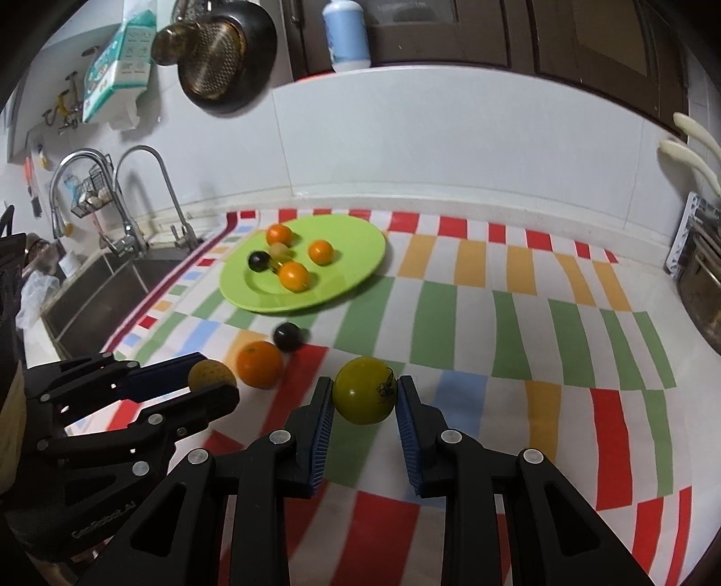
For the yellow-green tomato @ (364,396), is its width over 4 centimeters?
Nope
How far does the camera sit from the yellow-green tomato @ (364,396)?
The yellow-green tomato @ (364,396) sits about 10 centimeters away.
